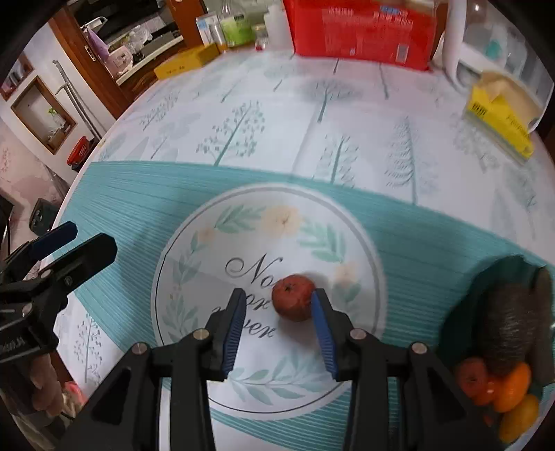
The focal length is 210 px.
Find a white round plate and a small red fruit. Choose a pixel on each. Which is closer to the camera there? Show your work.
White round plate: pixel (194, 278), depth ≈ 17.2 cm
Small red fruit: pixel (293, 302), depth ≈ 12.7 cm
Comparison: 12.7 < 17.2
Answer: small red fruit
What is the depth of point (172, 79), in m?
0.401
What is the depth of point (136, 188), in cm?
23.6
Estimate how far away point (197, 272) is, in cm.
17.3
